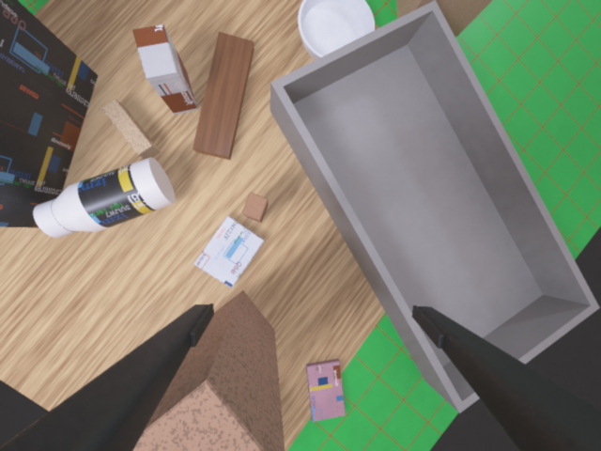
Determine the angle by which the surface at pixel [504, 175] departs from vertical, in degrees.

0

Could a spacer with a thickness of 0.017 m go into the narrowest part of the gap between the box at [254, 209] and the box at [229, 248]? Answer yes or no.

No.

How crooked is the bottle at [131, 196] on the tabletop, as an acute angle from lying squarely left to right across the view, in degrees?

22

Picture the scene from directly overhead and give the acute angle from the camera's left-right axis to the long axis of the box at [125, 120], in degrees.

52

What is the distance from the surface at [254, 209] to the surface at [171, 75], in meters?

0.117

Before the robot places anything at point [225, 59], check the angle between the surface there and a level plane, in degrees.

0

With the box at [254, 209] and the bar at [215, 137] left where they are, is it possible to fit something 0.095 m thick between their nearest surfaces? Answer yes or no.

No.

